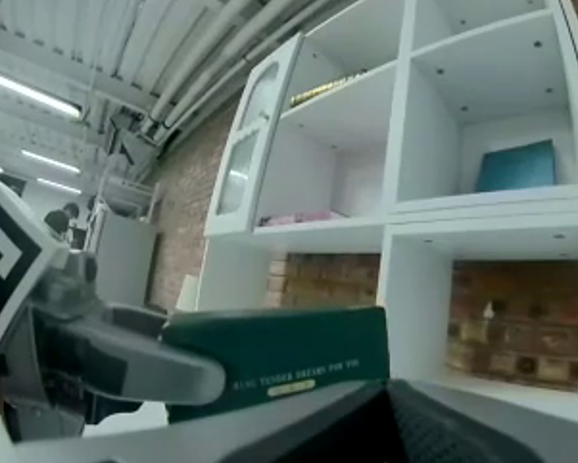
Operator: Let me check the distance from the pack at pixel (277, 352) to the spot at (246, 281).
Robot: 2.8 feet.
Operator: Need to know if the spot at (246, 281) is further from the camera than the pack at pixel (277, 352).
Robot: Yes.
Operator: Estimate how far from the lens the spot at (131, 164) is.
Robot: 12.3 feet.
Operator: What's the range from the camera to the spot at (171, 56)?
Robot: 8.3 feet.
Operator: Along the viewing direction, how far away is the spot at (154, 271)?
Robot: 9.3 feet.
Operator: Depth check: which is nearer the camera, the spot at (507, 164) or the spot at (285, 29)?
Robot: The spot at (507, 164).
